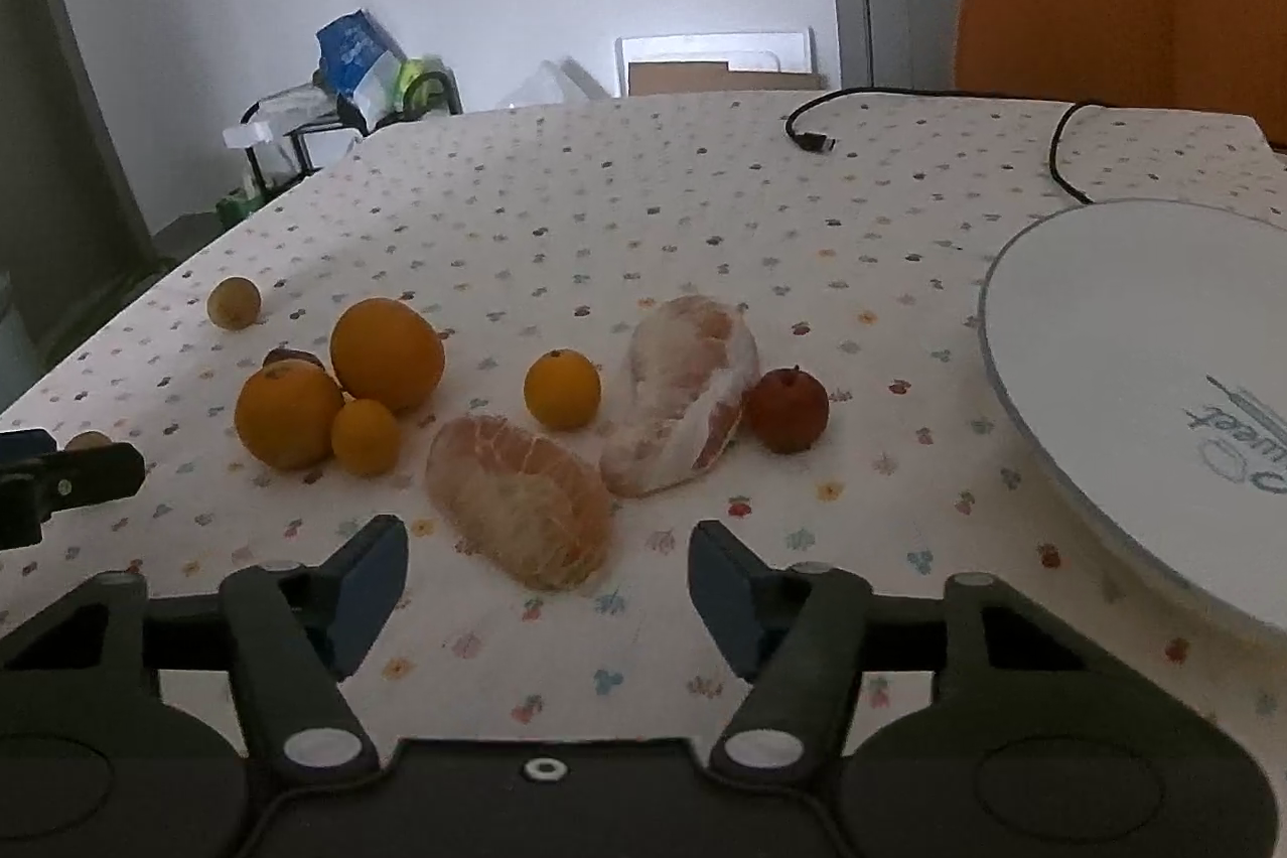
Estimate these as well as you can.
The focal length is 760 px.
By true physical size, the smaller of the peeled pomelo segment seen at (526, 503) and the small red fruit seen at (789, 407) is the small red fruit.
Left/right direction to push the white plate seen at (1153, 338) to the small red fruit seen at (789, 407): left.
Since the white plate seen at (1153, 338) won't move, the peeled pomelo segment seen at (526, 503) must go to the right in the image to meet it.
